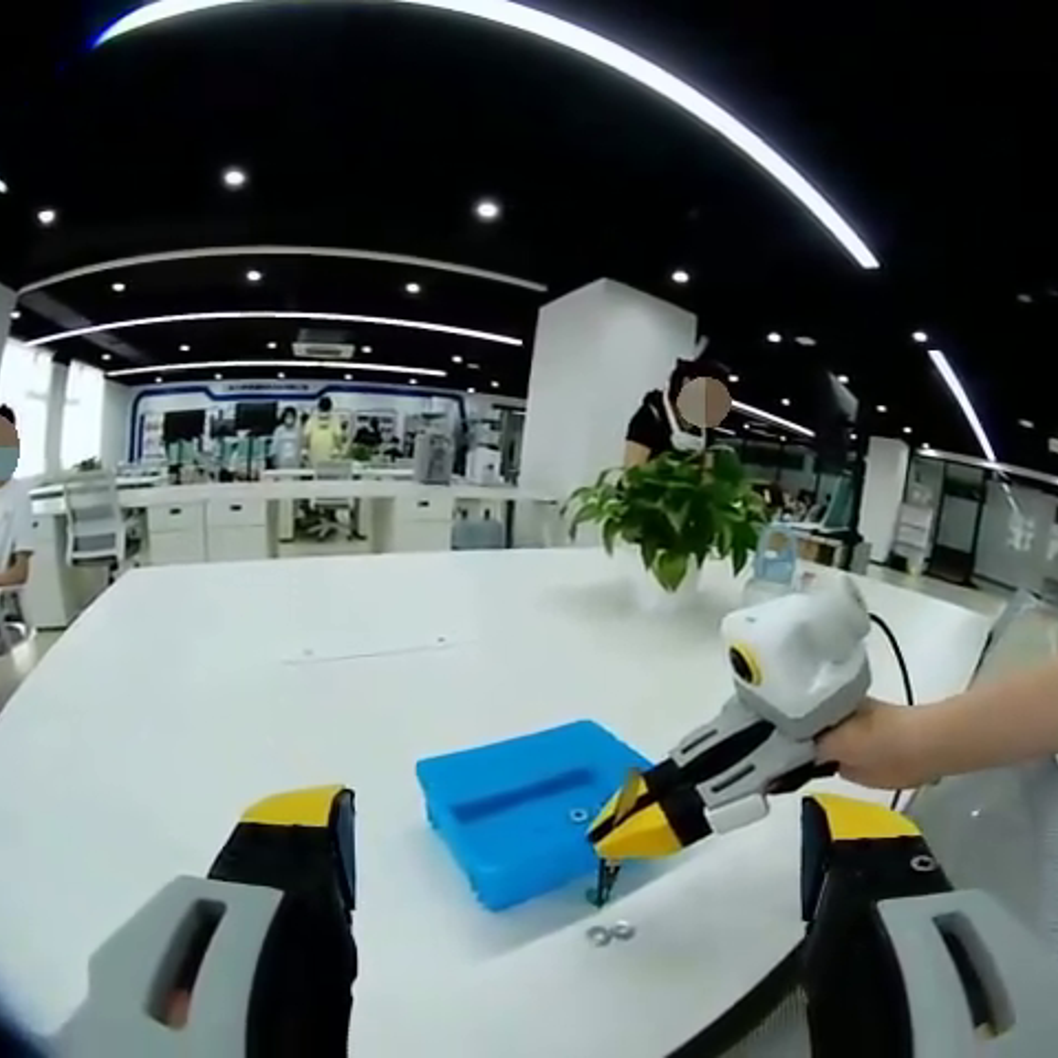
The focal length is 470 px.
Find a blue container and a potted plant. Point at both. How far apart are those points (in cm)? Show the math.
Blue container: at (516, 803), depth ≈ 34.8 cm
Potted plant: at (682, 508), depth ≈ 78.4 cm
Gap across the image ≈ 37.6 cm
Depth gap = 78.4 - 34.8 = 43.6 cm
Straight-line distance = sqrt(gap across the image^2 + depth gap^2) = sqrt(37.6^2 + 43.6^2) = 57.6 cm
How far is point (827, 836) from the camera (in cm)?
8.3
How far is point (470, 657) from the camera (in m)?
0.62
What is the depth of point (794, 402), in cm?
470.4
